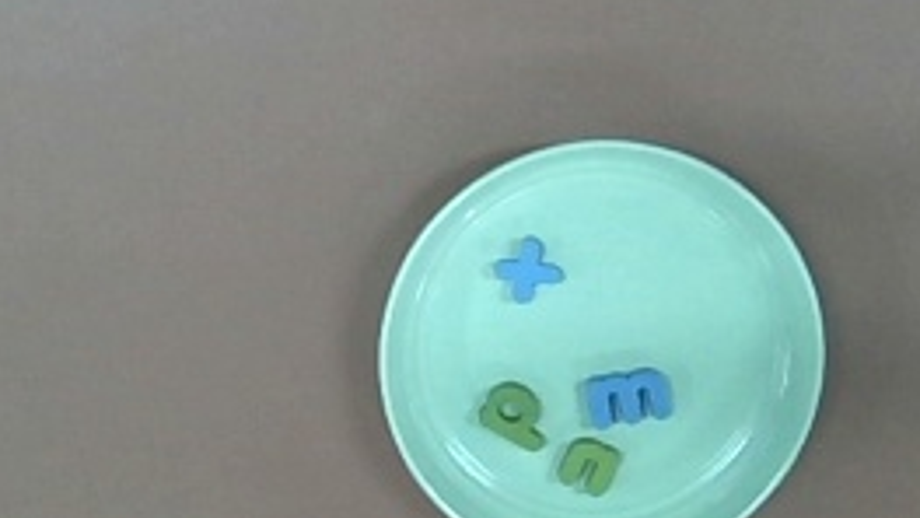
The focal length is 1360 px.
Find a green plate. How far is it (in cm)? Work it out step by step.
Position in the image: (599, 411)
Endpoints: (446, 512), (757, 200)
Apparent span = √((757 − 446)² + (512 − 200)²) = 441 px
Actual span ≈ 20.0 cm
Depth = focal length × actual span ÷ apparent span = 1360 × 20.0 ÷ 441 = 61.7 cm
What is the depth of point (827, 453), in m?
0.646
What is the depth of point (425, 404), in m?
0.629
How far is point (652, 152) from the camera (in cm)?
59.4
